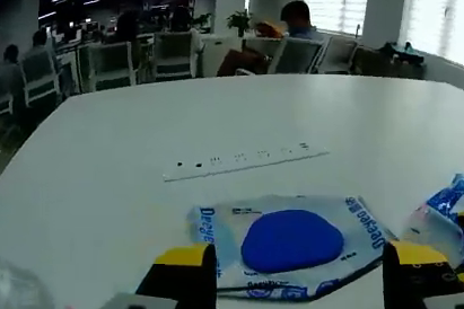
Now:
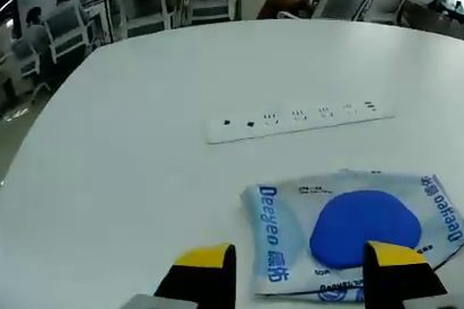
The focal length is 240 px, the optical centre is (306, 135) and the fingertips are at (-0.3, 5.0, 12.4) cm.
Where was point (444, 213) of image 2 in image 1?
[366, 225]
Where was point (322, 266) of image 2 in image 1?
[250, 269]
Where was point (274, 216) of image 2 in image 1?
[211, 230]
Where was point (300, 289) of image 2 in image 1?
[229, 285]
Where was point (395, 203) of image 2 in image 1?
[318, 219]
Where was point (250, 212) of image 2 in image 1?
[191, 227]
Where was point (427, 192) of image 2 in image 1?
[350, 209]
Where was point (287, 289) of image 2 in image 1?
[219, 285]
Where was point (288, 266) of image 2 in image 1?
[222, 268]
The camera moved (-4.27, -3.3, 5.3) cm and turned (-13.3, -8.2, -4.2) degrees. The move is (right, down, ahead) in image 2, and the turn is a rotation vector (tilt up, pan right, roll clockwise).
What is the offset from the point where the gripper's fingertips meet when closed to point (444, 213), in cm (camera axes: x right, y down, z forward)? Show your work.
In image 1: (366, 225)
Lens distortion: too large to triangulate
Depth ~ 21.4 cm
Right of the camera ~ 14.7 cm
Down from the camera ~ 8.3 cm
From the fingertips = (right, down, depth) - fingertips = (14.7, 8.3, 21.4) - (-0.3, 5.0, 12.4) = (15.0, 3.3, 9.0) cm
Would the fingertips close on that exact spot? no
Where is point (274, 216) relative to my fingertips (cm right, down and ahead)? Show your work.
In image 1: (211, 230)
Lens distortion: too large to triangulate
Depth ~ 19.9 cm
Right of the camera ~ -2.8 cm
Down from the camera ~ 7.0 cm
From the fingertips = (right, down, depth) - fingertips = (-2.8, 7.0, 19.9) - (-0.3, 5.0, 12.4) = (-2.5, 2.0, 7.5) cm
Would the fingertips close on that exact spot? no
